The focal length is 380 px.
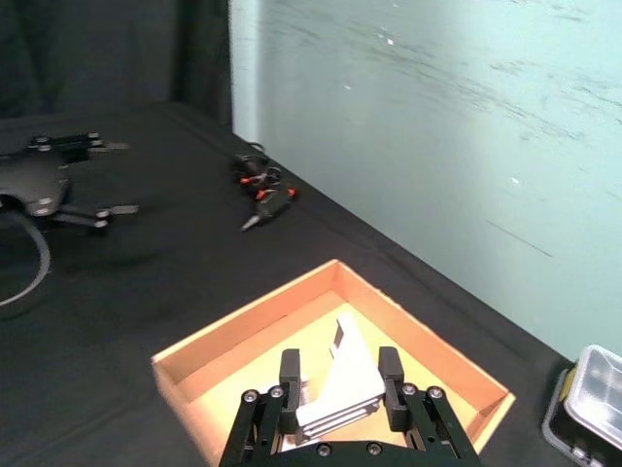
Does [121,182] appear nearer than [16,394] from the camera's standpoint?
No

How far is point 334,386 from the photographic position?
0.476ft

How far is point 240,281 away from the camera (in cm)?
41.5

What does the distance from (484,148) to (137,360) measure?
0.613 m

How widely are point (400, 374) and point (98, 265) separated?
0.365 meters

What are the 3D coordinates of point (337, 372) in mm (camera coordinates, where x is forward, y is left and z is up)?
(148, -11, -53)

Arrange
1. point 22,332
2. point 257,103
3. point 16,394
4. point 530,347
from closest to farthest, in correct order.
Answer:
point 16,394 → point 22,332 → point 530,347 → point 257,103

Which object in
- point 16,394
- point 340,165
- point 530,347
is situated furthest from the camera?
point 340,165

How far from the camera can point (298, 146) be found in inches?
40.55

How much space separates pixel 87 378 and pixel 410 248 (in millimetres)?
684

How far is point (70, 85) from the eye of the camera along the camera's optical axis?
73.7cm

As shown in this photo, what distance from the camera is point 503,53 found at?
588mm

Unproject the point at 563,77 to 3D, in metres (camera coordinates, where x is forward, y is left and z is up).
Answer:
(0.541, -0.361, 0.224)

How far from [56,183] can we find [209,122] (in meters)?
0.465

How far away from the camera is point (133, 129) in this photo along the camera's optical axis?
671mm

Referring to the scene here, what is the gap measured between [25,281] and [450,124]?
66.7 cm

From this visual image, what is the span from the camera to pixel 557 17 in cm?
52.5

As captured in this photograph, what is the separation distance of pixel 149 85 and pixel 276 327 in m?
0.668

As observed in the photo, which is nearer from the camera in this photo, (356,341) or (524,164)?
(356,341)

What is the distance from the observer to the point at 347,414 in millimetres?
143

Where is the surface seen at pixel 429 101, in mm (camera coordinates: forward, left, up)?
(706, -220, 246)

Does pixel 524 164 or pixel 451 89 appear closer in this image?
pixel 524 164

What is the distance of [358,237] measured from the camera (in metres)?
0.507
